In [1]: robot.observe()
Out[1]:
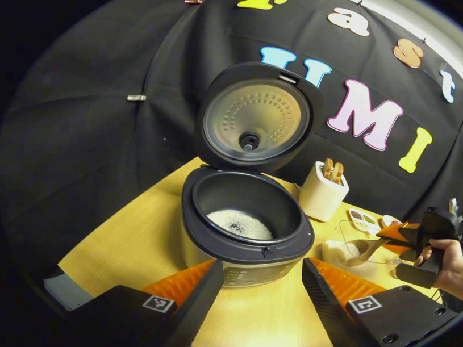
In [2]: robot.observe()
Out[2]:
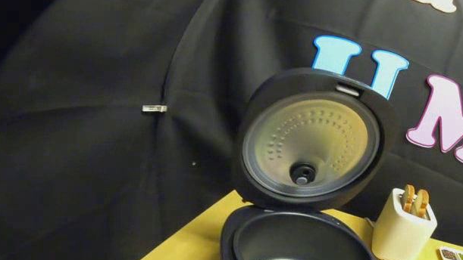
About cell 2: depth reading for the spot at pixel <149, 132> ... 910 mm.
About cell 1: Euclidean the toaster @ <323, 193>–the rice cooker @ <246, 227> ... 297 mm.
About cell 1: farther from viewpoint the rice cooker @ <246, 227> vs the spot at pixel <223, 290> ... The rice cooker @ <246, 227>.
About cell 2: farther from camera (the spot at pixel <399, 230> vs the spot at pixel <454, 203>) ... The spot at pixel <454, 203>.
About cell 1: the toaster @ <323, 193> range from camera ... 520 mm.
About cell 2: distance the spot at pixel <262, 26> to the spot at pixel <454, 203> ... 1059 mm.
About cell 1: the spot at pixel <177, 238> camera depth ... 379 mm.
